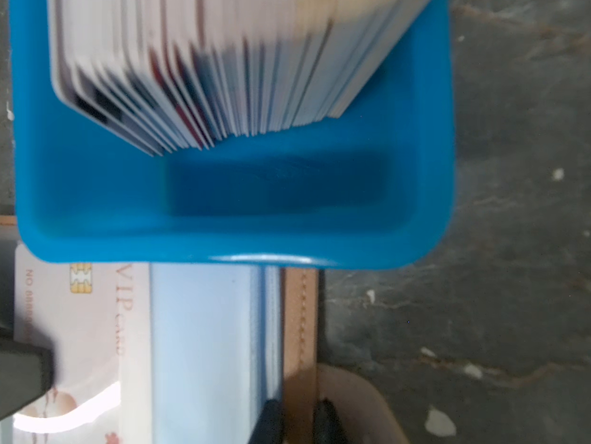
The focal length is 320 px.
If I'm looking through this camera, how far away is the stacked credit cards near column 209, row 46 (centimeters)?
About 5.2cm

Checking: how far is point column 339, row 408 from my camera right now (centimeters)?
About 9.3cm

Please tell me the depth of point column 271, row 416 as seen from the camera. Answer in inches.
About 3.3in

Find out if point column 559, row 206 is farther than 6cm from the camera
Yes

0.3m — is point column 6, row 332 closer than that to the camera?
Yes

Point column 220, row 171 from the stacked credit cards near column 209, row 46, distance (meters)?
About 0.055m

